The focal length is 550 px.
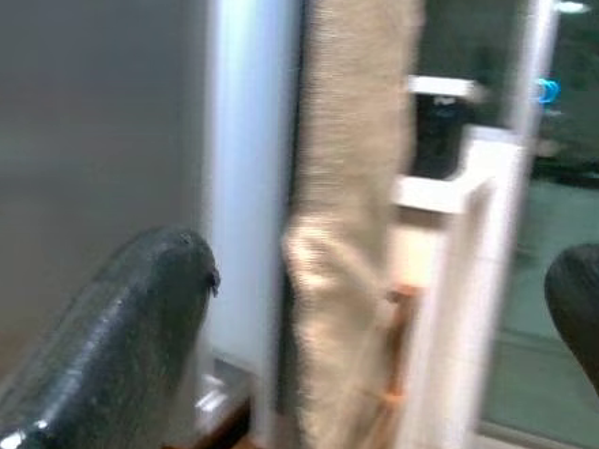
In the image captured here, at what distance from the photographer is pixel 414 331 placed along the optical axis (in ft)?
2.803

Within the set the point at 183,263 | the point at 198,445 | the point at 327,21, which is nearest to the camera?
the point at 183,263

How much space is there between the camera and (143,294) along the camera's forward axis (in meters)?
0.074

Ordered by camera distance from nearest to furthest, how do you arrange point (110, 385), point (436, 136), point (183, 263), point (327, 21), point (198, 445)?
point (110, 385) < point (183, 263) < point (327, 21) < point (198, 445) < point (436, 136)

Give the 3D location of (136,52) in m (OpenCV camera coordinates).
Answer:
(-0.108, -0.114, 0.370)

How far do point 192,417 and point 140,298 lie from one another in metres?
0.381

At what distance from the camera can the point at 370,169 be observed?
441 millimetres

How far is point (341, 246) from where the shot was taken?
0.382m

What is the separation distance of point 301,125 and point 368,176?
110 mm

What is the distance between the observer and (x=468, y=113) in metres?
0.887

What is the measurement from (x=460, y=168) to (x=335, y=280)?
601 mm

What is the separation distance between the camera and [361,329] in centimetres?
46.0

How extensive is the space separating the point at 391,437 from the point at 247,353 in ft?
1.845

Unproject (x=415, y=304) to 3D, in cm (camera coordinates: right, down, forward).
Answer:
(18.2, 12.5, 84.5)

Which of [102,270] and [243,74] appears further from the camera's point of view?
[243,74]

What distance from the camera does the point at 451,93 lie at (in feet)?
2.777

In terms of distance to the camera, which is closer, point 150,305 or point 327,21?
point 150,305

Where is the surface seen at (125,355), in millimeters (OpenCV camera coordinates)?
(-21, 16, 68)

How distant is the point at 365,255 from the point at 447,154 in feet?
1.612

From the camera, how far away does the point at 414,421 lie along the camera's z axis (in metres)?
0.890

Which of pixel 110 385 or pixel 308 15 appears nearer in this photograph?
pixel 110 385

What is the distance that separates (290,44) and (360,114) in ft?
0.286

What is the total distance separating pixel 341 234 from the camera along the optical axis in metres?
0.381
